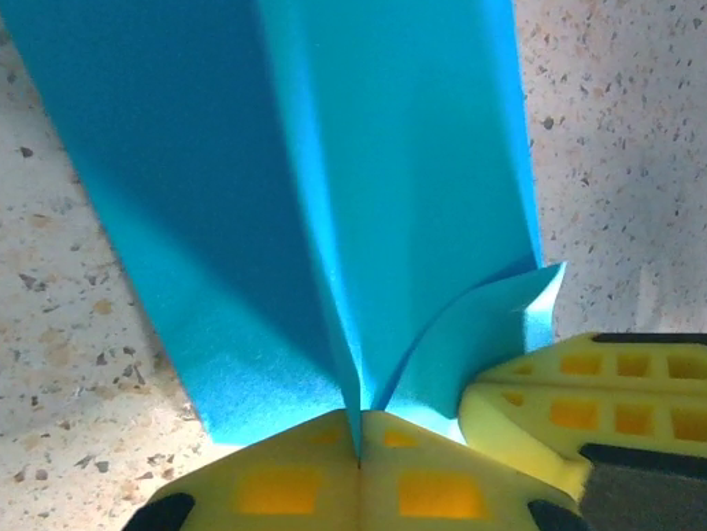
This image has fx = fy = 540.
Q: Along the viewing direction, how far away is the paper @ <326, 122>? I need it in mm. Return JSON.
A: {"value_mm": 103}
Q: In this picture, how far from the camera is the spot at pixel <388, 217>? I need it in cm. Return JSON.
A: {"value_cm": 11.6}
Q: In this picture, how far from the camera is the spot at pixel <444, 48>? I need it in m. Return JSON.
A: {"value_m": 0.113}
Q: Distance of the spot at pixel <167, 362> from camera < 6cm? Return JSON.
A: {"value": false}
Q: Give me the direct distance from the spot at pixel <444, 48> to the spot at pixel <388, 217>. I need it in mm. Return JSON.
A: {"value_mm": 38}
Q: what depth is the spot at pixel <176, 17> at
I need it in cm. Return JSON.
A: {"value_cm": 8.5}
